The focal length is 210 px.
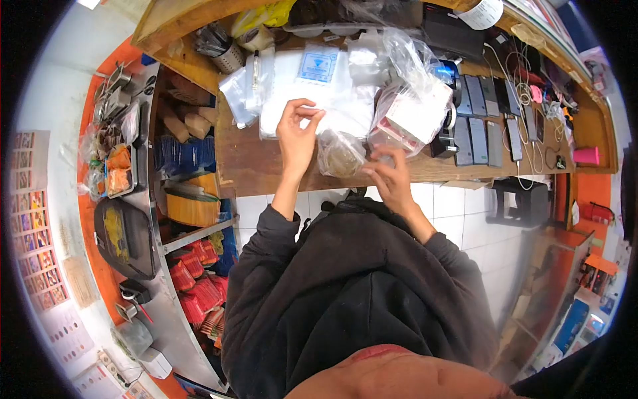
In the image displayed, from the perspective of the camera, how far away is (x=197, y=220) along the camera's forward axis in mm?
1158

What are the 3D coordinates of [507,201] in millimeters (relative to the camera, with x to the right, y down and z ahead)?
(1791, 73, 1406)

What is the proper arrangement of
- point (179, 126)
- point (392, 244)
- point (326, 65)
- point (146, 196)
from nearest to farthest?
point (392, 244), point (326, 65), point (146, 196), point (179, 126)

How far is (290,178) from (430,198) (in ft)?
4.40

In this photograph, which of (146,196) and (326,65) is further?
(146,196)

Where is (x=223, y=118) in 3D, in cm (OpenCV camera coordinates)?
(-33.5, -25.2, 58.8)

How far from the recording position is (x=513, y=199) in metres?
1.36

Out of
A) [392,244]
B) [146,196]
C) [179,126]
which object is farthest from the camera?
[179,126]

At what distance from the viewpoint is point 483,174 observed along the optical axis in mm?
559

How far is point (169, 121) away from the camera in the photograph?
1.11 m

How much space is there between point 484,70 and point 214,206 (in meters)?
1.65

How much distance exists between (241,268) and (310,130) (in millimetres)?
272

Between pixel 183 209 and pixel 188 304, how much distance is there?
2.062ft

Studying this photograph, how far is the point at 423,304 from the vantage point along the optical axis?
0.572ft

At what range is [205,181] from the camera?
47.90 inches

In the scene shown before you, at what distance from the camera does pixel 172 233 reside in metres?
1.34

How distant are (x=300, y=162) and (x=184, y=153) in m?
1.21

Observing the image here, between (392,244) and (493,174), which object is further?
(493,174)

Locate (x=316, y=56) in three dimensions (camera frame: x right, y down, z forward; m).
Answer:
(-0.024, -0.431, 0.533)

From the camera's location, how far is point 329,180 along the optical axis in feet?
1.95

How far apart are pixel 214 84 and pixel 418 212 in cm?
73.3

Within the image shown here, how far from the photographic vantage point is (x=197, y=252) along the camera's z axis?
3.841 feet
